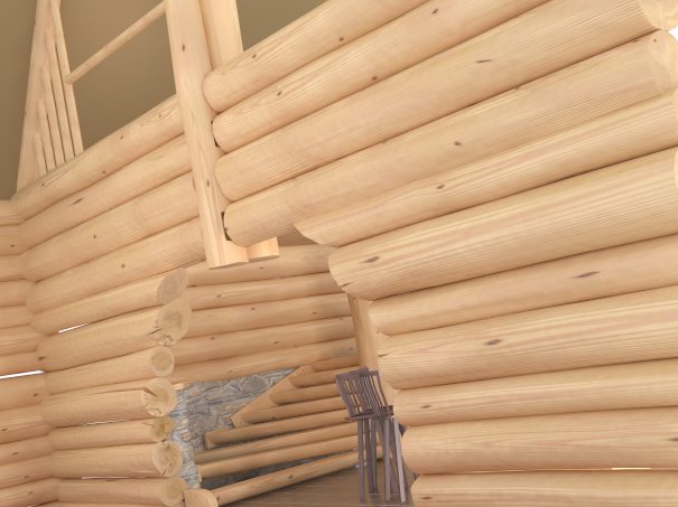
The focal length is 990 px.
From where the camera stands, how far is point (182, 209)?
34.8ft

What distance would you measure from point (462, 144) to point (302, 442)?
22.6 feet

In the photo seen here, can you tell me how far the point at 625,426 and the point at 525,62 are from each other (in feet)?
8.33

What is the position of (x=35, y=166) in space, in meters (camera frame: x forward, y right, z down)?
(14.07, -4.11, -1.17)

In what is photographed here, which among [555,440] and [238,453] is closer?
[555,440]

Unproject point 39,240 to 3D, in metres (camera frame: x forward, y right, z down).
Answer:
(13.87, -4.01, -0.17)

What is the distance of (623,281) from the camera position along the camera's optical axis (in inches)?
248

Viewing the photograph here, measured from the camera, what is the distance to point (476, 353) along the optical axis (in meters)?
7.20

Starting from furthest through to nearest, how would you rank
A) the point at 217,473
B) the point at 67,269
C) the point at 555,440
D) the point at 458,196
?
the point at 67,269 > the point at 217,473 > the point at 458,196 > the point at 555,440

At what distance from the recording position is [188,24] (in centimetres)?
1011

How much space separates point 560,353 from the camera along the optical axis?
6600 millimetres

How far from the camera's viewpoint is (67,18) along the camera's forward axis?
44.2ft

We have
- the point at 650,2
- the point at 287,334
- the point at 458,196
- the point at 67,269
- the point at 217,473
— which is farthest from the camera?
the point at 287,334

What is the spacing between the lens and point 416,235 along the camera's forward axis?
7.66m

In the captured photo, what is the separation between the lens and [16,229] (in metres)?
14.2

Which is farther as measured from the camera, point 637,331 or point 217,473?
point 217,473

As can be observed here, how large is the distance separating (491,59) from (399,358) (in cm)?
246

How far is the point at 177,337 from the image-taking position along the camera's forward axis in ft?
38.3

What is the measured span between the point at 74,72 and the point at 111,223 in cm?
213

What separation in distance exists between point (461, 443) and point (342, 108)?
115 inches

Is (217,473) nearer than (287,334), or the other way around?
(217,473)

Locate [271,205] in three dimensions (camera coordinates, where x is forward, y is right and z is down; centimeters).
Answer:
(919, -61, -43)

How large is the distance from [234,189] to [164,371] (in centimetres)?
292
